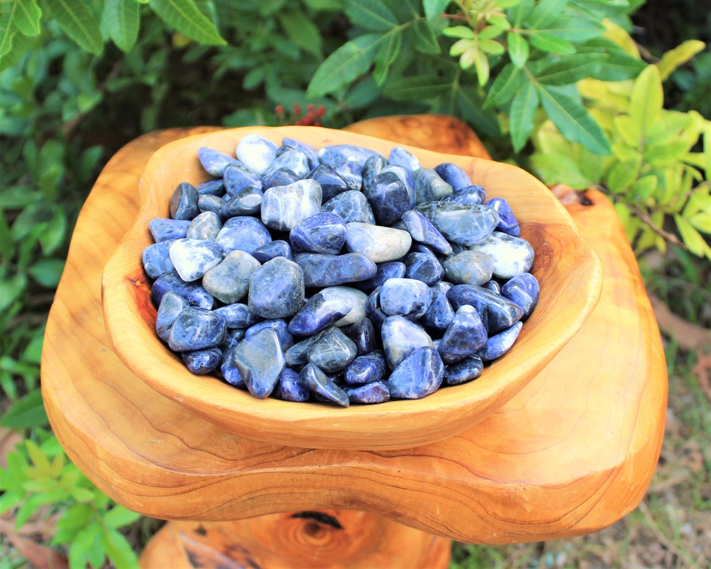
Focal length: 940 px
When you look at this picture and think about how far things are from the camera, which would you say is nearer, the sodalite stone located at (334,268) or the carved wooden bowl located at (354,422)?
the carved wooden bowl
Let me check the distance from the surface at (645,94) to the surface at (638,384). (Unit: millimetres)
176 mm
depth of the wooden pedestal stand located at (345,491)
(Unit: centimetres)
40.4 cm
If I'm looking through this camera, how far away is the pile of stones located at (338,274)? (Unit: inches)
15.4 in
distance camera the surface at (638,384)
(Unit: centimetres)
43.2 cm
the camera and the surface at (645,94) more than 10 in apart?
yep
